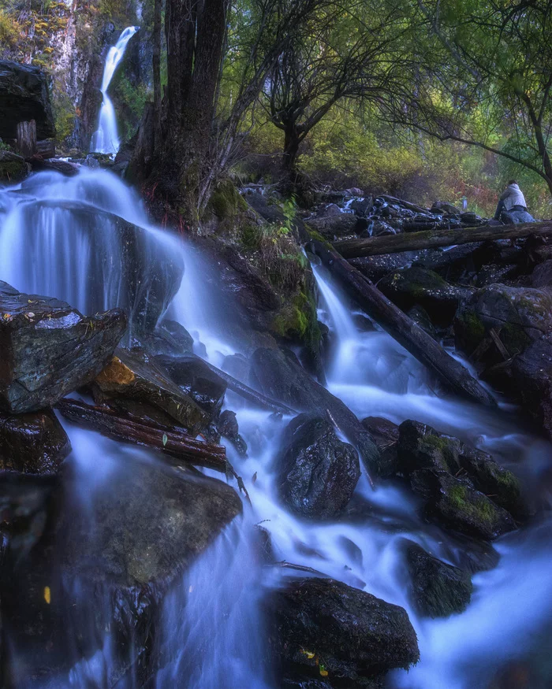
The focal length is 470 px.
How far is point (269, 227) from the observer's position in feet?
22.0

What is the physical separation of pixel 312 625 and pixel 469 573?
1688 mm

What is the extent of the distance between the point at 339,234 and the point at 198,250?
14.5 feet

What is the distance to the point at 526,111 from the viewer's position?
944 centimetres

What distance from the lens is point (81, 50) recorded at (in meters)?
18.1

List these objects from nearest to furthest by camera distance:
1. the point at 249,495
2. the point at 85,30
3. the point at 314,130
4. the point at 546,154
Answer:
1. the point at 249,495
2. the point at 546,154
3. the point at 314,130
4. the point at 85,30

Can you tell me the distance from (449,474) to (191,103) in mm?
5409

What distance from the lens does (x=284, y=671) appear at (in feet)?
9.14

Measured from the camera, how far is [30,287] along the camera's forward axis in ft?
15.8

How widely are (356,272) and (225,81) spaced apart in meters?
5.44

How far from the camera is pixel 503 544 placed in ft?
13.7

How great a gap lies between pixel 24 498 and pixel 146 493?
2.13 feet

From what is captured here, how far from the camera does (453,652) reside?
127 inches

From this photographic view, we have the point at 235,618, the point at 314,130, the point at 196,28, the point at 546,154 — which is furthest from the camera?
the point at 314,130

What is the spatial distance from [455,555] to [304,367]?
10.1ft

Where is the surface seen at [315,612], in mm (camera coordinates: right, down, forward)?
(238, 1604, 2840)

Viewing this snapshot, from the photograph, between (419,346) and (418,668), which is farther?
(419,346)

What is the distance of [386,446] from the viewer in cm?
513

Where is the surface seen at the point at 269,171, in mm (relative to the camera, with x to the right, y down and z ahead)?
(-205, -5313, 14539)

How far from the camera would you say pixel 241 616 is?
296cm

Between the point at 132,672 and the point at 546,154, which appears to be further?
the point at 546,154

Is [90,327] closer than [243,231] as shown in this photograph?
Yes

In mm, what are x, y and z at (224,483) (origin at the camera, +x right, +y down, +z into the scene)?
(-372, 1005, 3418)
